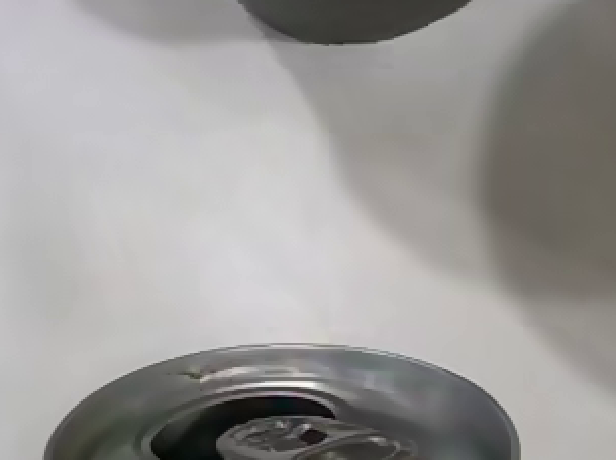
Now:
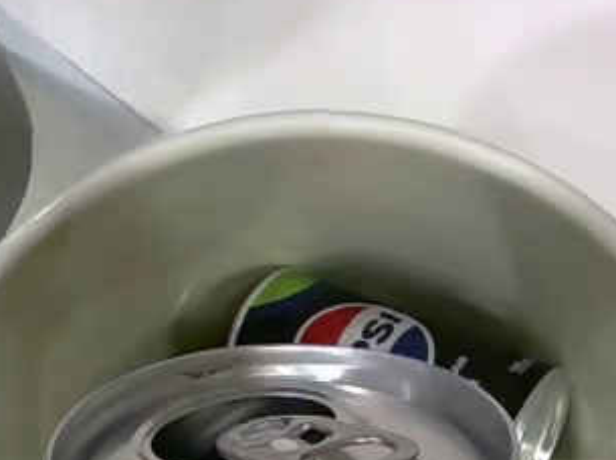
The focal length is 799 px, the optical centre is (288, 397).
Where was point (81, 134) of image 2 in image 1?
out of view
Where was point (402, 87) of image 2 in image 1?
out of view
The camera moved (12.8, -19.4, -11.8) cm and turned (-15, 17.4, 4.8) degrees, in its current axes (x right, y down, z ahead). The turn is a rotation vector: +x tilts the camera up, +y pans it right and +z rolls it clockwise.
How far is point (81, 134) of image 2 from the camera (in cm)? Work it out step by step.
Same point in image 1: out of view, so can't triangulate
Depth by eye ~ 41.5 cm
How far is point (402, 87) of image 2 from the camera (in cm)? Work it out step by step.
Same point in image 1: out of view, so can't triangulate
Depth by eye ~ 41.2 cm
